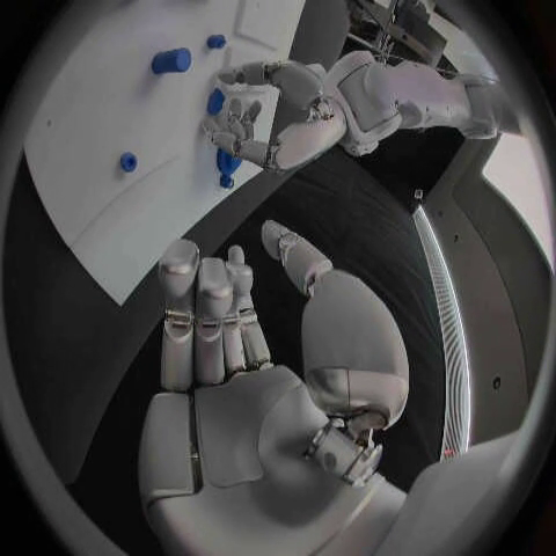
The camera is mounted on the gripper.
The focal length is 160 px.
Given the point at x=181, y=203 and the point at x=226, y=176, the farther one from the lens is the point at x=226, y=176.
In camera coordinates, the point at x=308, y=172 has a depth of 1416 millimetres.
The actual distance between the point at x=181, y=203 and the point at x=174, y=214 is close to 16 millimetres.
